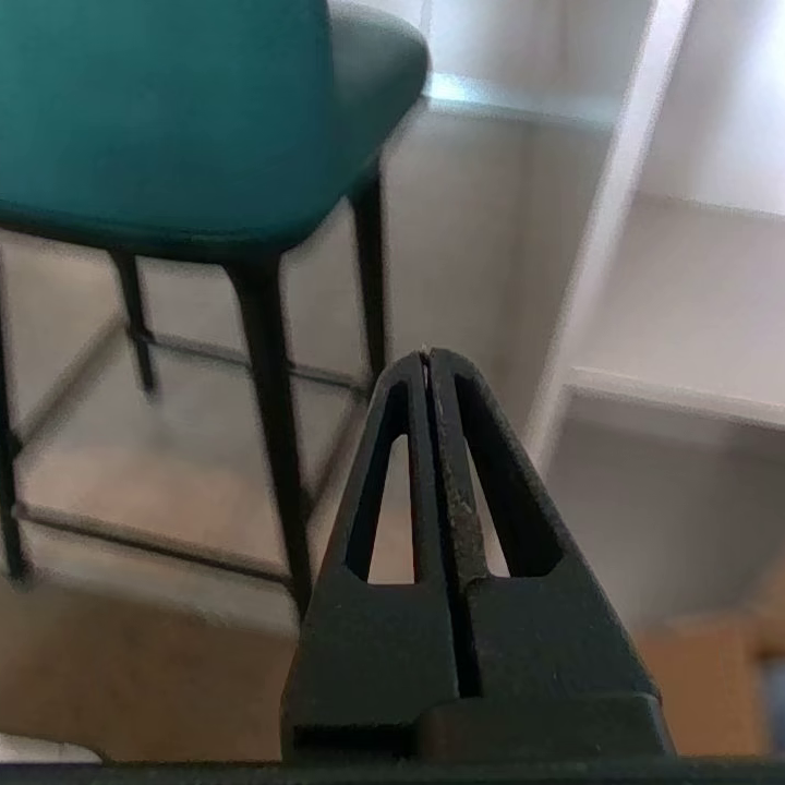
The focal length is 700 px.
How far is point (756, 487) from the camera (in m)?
0.921
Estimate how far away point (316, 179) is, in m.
0.492
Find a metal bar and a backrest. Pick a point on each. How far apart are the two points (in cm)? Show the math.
Metal bar: at (40, 516), depth ≈ 82.1 cm
Backrest: at (103, 110), depth ≈ 41.4 cm
Gap across the image ≈ 38.6 cm
Depth gap = 82.1 - 41.4 = 40.7 cm
Distance = √(gap across the image² + depth gap²) = √(38.6² + 40.7²) = 56.1 cm
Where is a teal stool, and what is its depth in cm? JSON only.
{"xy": [161, 129], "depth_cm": 41.9}
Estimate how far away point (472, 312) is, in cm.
141.4
